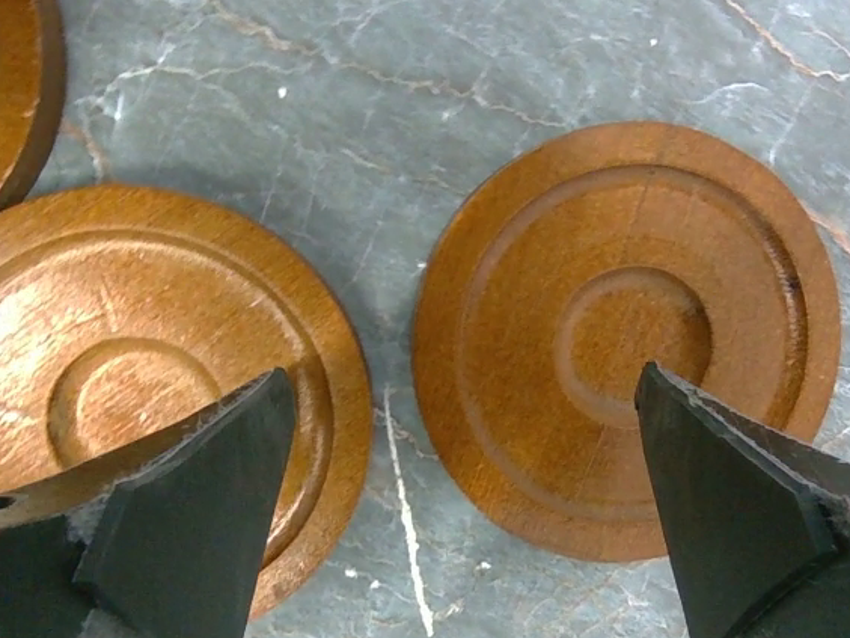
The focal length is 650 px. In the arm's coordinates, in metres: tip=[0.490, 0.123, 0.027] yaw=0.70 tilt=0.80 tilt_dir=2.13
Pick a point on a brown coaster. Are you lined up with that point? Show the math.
Brown coaster: at (627, 255)
Going straight down, the gripper lands at: (459, 376)
Offset right in the image ≈ 0.042 m
Offset up in the image ≈ 0.028 m
Image right, in the arm's axes = (cos(yaw), sin(yaw)) = (cos(0.70), sin(0.70)) = (0.765, 0.644)
Image up, in the arm's axes = (-sin(yaw), cos(yaw)) = (-0.644, 0.765)
Move = offset right × image right + offset up × image up = 0.042 × (0.765, 0.644) + 0.028 × (-0.644, 0.765) = (0.014, 0.048) m
Target = tip + move = (0.490, 0.123) + (0.014, 0.048) = (0.504, 0.171) m
Distance to move = √(0.014² + 0.048²) = 0.050 m
Lined up (within 0.02 m)? 0.050 ≥ 0.02, so no
